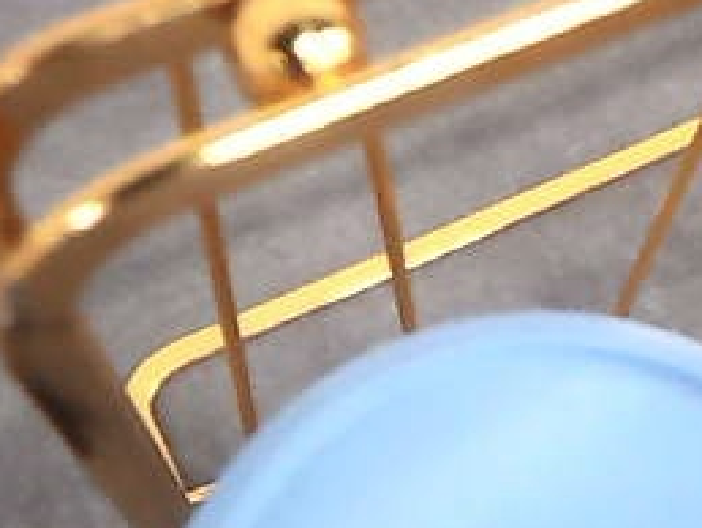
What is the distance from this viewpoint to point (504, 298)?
0.271m

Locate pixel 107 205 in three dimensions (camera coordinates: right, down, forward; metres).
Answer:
(-0.018, -0.004, 0.095)

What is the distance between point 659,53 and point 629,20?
20.2cm

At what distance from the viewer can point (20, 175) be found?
11.59 inches

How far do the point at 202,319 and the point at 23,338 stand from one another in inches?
6.71

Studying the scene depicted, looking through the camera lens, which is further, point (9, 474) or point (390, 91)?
point (9, 474)

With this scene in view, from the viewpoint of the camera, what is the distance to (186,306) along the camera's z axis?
276mm

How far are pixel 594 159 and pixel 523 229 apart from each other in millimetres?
26

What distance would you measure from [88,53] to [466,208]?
186 millimetres

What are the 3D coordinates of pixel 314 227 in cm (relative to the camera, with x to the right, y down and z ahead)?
(-0.8, -0.8, 28.4)

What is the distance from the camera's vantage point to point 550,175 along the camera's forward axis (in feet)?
0.936

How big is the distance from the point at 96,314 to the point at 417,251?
70 mm

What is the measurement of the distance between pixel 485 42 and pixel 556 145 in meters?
0.192

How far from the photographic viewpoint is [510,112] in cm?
29.5

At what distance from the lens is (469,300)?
10.67 inches

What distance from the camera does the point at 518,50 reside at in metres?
0.103

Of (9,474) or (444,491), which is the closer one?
(444,491)

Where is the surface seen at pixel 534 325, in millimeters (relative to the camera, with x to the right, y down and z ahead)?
(13, 4, 89)

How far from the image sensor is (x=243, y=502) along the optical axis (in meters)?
0.084

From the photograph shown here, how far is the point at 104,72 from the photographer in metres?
0.104
